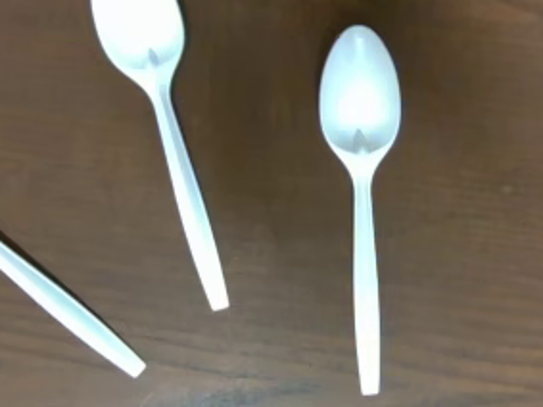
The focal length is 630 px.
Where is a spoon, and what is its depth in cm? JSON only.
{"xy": [359, 91], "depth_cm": 28.7}
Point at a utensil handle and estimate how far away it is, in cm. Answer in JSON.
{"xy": [64, 308], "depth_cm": 28.1}
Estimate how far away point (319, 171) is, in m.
0.295
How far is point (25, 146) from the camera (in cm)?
28.1
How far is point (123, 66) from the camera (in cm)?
27.9
